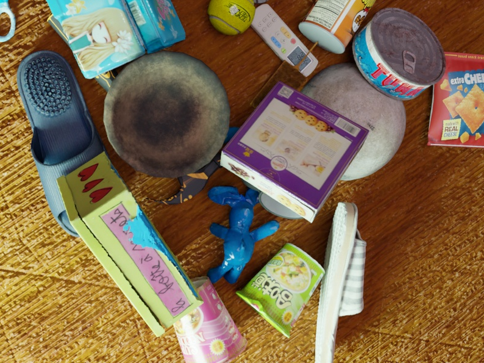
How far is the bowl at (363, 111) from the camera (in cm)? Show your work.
Edge pixels: (335, 64), (381, 168)
Physical size ≈ 16.7 cm
Size in pixels = √((381 − 335)² + (168 − 64)²) = 114 px
Focal length ≈ 560 px
Depth = focal length × physical size ÷ size in pixels = 560 × 16.7 ÷ 114 = 82.0 cm
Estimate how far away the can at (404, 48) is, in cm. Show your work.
Edge pixels: (373, 15), (438, 81)
Physical size ≈ 13.4 cm
Size in pixels = √((438 − 373)² + (81 − 15)²) = 93 px
Depth = focal length × physical size ÷ size in pixels = 560 × 13.4 ÷ 93 = 80.7 cm
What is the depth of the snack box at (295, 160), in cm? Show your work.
Edge pixels: (246, 118), (340, 180)
Physical size ≈ 14.8 cm
Size in pixels = √((340 − 246)² + (180 − 118)²) = 113 px
Depth = focal length × physical size ÷ size in pixels = 560 × 14.8 ÷ 113 = 73.3 cm
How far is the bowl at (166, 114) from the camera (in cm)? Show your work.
Edge pixels: (164, 50), (164, 177)
Physical size ≈ 16.7 cm
Size in pixels = 177 − 50 = 127 px
Depth = focal length × physical size ÷ size in pixels = 560 × 16.7 ÷ 127 = 73.6 cm
